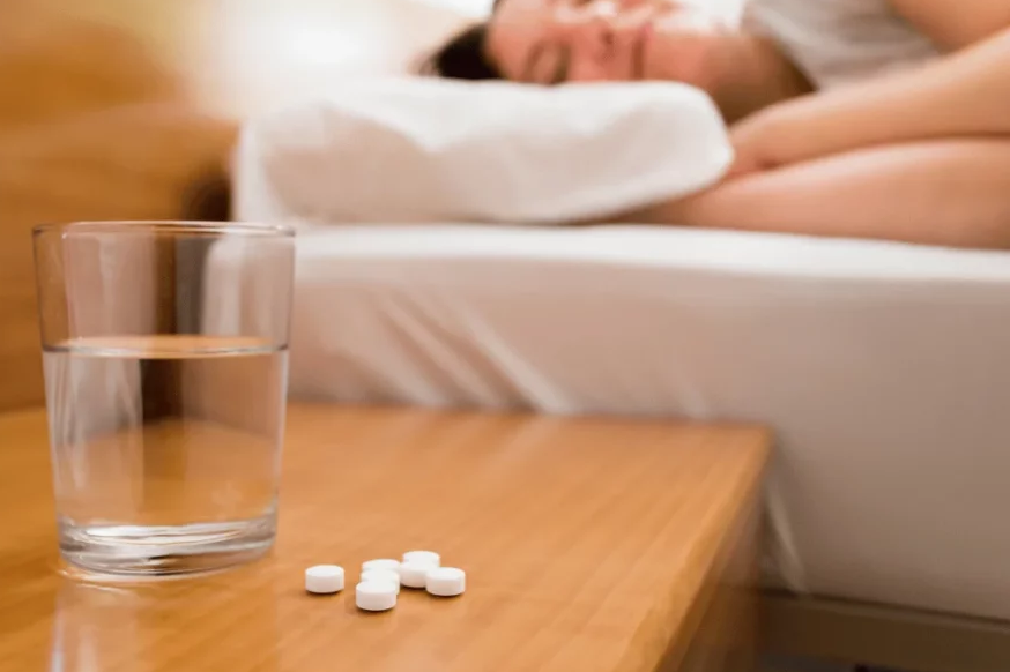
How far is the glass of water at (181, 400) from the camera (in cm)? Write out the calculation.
Endpoints: (163, 222), (163, 575)
True size: about 12.9 cm
Apparent size = 575 - 222 = 353 px
Focal length: about 1030 px
Distance from the camera = focal length * true size / apparent size = 1030 * 12.9 / 353 = 37.6 cm
